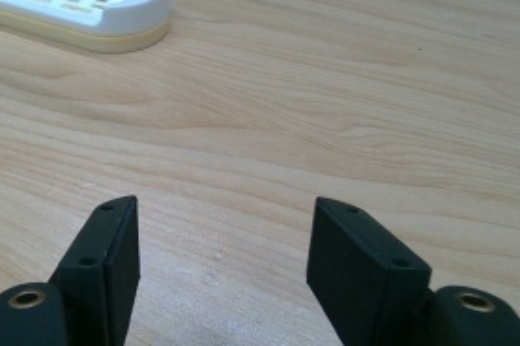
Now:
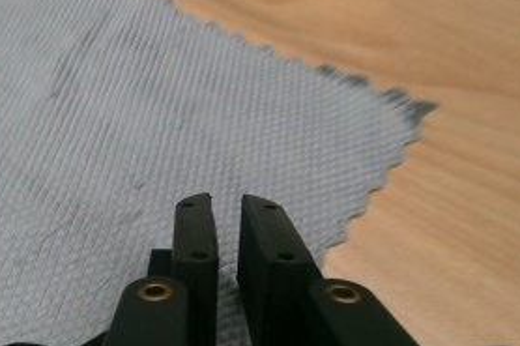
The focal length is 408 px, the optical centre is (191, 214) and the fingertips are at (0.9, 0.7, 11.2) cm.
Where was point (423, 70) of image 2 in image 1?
[173, 116]
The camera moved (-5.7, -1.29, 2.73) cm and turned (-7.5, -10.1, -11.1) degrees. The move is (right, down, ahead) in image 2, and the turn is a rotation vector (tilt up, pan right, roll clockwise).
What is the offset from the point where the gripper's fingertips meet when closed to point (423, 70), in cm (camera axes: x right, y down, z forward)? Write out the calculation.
Same point in image 1: (173, 116)
Lens distortion: small
Without the rotation = (173, 116) rotated by (7.5, 10.1, 11.1) degrees = (271, 61)
Disparity in x = 271 - 423 = -152 px
Pixels from centre = 271 - 191 = 80 px
Depth = (focal length * move right - pixels from centre * move ahead) / disparity = (408 * (-5.7) - 80 * 2.73) / (-152) = (-2325.6 - 218.4) / (-152) = -2544 / (-152) = 16.7 cm
Right of the camera = (x - centre x) * depth / focal length = (423 - 191) * 16.7 / 408 = 9.5 cm
Down from the camera = (y - centre y) * depth / focal length = (70 - 214) * 16.7 / 408 = -5.9 cm
From the fingertips = (right, down, depth) - fingertips = (9.5, -5.9, 16.7) - (0.9, 0.7, 11.2) = (8.6, -6.6, 5.5) cm
Between the fingers? no
